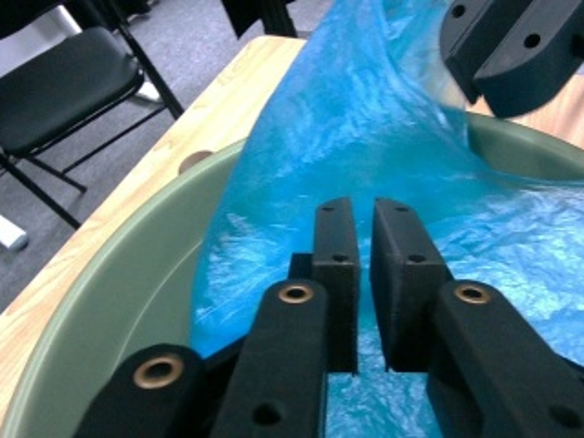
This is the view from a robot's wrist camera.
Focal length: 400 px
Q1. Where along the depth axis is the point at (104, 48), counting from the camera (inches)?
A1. 43.3 inches

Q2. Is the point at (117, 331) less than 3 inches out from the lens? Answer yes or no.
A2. no

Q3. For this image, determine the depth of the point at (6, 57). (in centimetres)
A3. 153.4 centimetres

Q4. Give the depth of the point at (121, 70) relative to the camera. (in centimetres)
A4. 101.6 centimetres

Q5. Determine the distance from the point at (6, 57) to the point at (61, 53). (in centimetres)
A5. 57.5 centimetres

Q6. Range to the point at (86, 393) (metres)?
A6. 0.151 metres

